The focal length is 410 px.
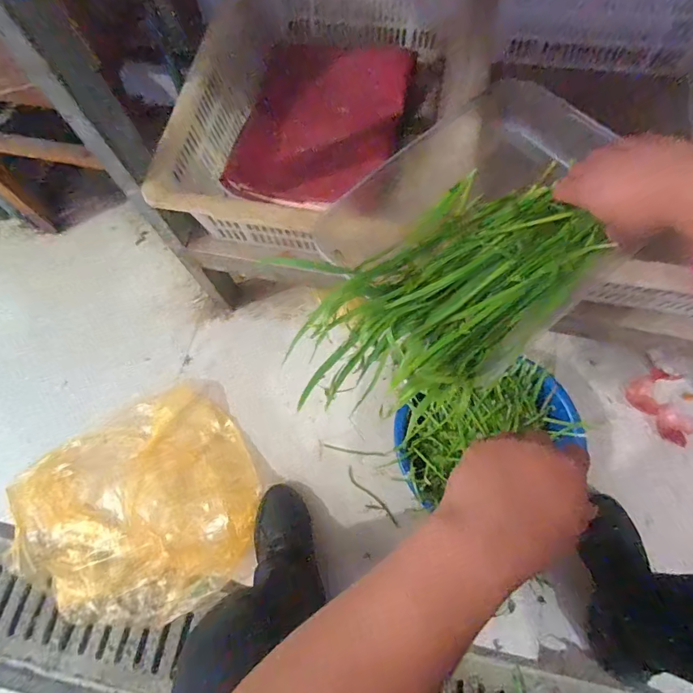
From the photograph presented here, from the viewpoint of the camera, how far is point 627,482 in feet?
2.57

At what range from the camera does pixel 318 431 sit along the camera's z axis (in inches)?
32.94

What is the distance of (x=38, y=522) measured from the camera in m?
0.77

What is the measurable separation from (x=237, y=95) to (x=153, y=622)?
0.95 meters

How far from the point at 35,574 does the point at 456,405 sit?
83.6 centimetres

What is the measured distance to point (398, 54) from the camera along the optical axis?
30.23 inches

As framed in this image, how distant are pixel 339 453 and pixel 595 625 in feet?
1.78

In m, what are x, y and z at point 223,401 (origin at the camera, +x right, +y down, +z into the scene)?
(-0.262, 0.117, 0.864)

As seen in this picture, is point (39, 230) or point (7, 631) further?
point (39, 230)

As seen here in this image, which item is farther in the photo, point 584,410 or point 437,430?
point 584,410

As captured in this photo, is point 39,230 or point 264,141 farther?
point 39,230

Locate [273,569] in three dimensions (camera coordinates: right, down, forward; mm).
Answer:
(-119, 360, 657)

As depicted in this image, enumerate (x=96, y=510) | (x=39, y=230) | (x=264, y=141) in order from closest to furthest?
1. (x=264, y=141)
2. (x=96, y=510)
3. (x=39, y=230)

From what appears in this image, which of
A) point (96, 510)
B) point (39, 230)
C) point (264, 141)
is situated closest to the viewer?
point (264, 141)

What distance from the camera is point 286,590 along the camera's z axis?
2.146ft

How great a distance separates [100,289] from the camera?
1004 millimetres

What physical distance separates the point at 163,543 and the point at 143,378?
0.34m

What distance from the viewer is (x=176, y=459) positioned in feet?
2.57

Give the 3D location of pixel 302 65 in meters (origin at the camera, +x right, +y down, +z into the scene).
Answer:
(-0.083, -0.524, 0.758)

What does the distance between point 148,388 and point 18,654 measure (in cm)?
50.3

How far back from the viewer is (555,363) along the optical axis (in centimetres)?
84.5

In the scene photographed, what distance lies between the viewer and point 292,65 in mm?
749

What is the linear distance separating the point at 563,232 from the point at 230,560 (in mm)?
715
